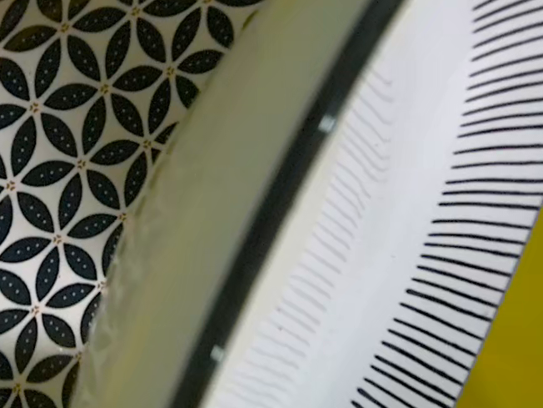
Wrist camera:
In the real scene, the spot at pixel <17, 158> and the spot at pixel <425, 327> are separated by 6 in, point to point.
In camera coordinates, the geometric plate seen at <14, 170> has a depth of 7 in.
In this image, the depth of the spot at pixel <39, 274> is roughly 7 in.
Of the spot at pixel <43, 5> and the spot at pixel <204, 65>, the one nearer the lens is the spot at pixel <43, 5>.
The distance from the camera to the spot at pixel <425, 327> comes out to 9 in.
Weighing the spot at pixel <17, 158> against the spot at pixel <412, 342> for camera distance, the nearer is the spot at pixel <17, 158>.
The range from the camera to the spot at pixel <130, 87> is 7 in.
